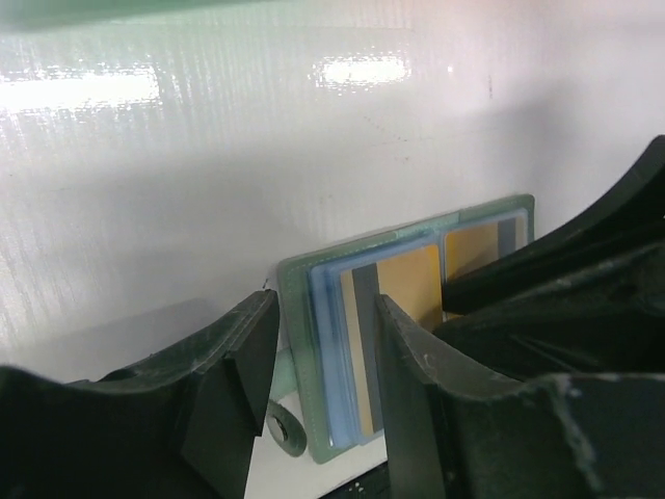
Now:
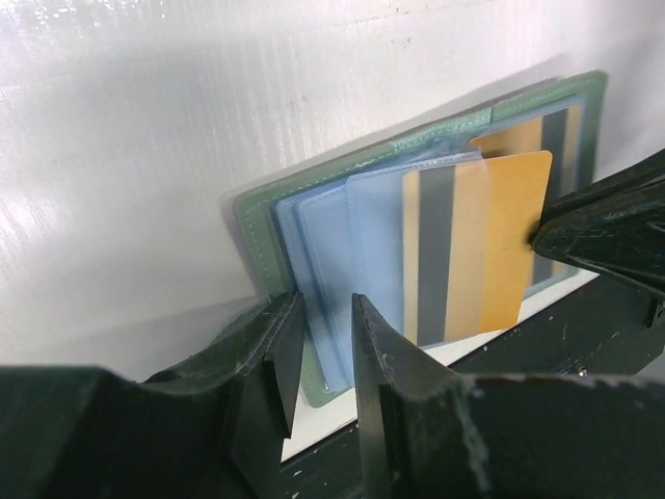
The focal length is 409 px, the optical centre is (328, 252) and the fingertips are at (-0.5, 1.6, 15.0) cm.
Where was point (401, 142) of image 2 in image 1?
[401, 232]
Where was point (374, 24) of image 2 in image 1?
[383, 147]
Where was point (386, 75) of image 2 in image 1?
[389, 182]
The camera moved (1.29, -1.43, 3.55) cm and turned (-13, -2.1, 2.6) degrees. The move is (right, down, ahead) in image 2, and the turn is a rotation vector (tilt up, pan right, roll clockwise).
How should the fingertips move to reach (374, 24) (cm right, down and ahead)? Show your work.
Match in image 1: (383, 147)
Lens distortion: small
With the camera's turn undone = (383, 147) rotated by (13, 2.1, -2.6) degrees = (397, 36)
Disparity in x = 397 - 374 = 23 px
Pixels from centre = 397 - 328 = 69 px
Depth = (focal length * move right - pixels from centre * move ahead) / disparity = (409 * 1.29 - 69 * 3.55) / 23 = (527.61 - 244.95) / 23 = 282.66 / 23 = 12.3 cm
Right of the camera = (x - centre x) * depth / focal length = (374 - 328) * 12.3 / 409 = 1.4 cm
Down from the camera = (y - centre y) * depth / focal length = (24 - 252) * 12.3 / 409 = -6.9 cm
Offset = (right, down, depth) - fingertips = (1.4, -6.9, 12.3) - (-0.5, 1.6, 15.0) = (1.9, -8.5, -2.7) cm
Would the fingertips close on that exact spot? no
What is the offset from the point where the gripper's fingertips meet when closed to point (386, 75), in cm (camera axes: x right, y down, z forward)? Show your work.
Match in image 1: (389, 182)
Lens distortion: small
With the camera's turn undone = (389, 182) rotated by (13, 2.1, -2.6) degrees = (404, 77)
Disparity in x = 404 - 386 = 18 px
Pixels from centre = 404 - 328 = 76 px
Depth = (focal length * move right - pixels from centre * move ahead) / disparity = (409 * 1.29 - 76 * 3.55) / 18 = (527.61 - 269.8) / 18 = 257.81 / 18 = 14.3 cm
Right of the camera = (x - centre x) * depth / focal length = (386 - 328) * 14.3 / 409 = 2.0 cm
Down from the camera = (y - centre y) * depth / focal length = (75 - 252) * 14.3 / 409 = -6.2 cm
Offset = (right, down, depth) - fingertips = (2.0, -6.2, 14.3) - (-0.5, 1.6, 15.0) = (2.5, -7.8, -0.7) cm
Would the fingertips close on that exact spot? no
